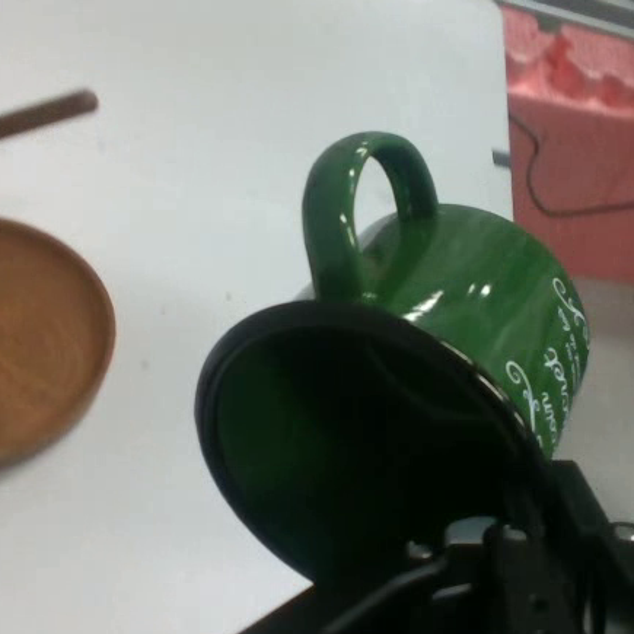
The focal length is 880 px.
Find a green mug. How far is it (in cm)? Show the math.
Position in the image: (368, 408)
Endpoints: (258, 536), (502, 219)
Span in the image = sqrt((502 - 258)^2 + (536 - 219)^2) = 400 px
Real span ≈ 9.6 cm
Distance from the camera = focal length * real span / span in the image = 880 * 9.6 / 400 = 21.1 cm
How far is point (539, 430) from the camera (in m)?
0.17
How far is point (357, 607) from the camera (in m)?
0.12
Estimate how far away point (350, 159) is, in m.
0.17
